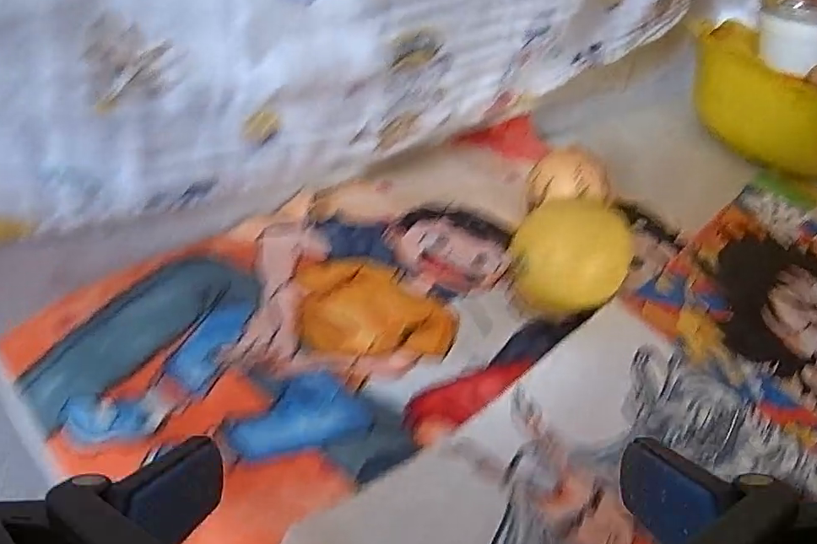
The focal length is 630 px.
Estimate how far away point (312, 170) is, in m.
0.279
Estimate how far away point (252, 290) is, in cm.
27.3
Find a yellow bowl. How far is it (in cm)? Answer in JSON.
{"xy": [775, 118], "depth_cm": 45.5}
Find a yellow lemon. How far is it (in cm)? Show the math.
Pixel: (573, 248)
Edge pixels: (571, 199), (571, 313)
Apparent size = 313 - 199 = 114 px
Real size ≈ 5.3 cm
Depth = focal length · real size / apparent size = 630 · 5.3 / 114 = 29.3 cm
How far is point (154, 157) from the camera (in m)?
0.212
